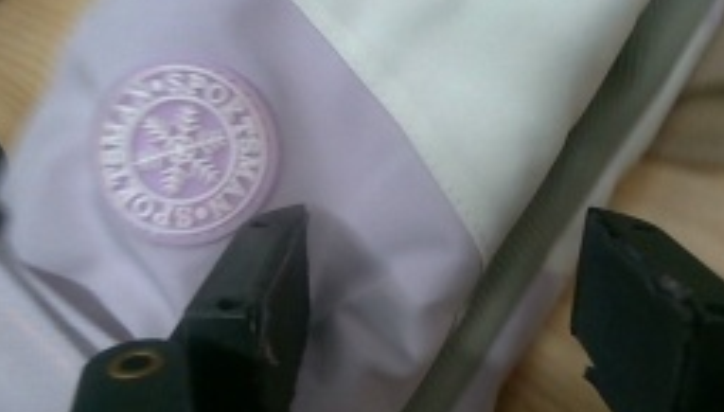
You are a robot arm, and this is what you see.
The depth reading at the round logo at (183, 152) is 11.2 centimetres.
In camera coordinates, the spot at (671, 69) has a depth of 12.5 centimetres.
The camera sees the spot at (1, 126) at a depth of 23.2 centimetres.
